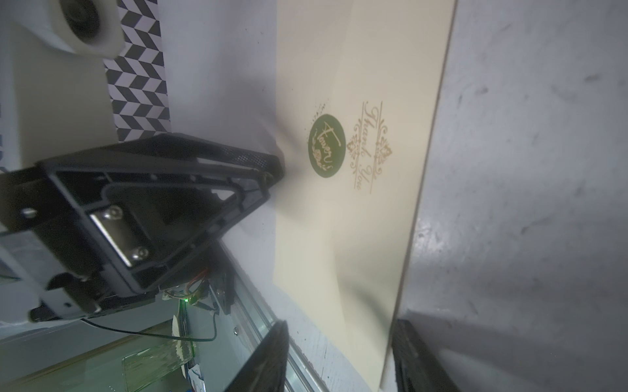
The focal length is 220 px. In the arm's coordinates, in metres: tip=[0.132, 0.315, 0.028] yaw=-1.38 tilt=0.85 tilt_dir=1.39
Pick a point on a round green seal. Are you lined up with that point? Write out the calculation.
Round green seal: pixel (325, 142)
Spot straight below the gripper: (364, 306)
Offset right in the image ≈ -0.026 m
Offset up in the image ≈ 0.075 m
Image right, in the arm's axes = (cos(yaw), sin(yaw)) = (cos(-1.38), sin(-1.38)) = (0.190, -0.982)
Image up, in the arm's axes = (-sin(yaw), cos(yaw)) = (0.982, 0.190)
Move = offset right × image right + offset up × image up = -0.026 × (0.190, -0.982) + 0.075 × (0.982, 0.190) = (0.069, 0.040) m
Target = tip + move = (0.132, 0.315) + (0.069, 0.040) = (0.201, 0.355) m
Distance to move = √(0.069² + 0.040²) = 0.080 m
Lined up (within 0.02 m)? 0.080 ≥ 0.02, so no
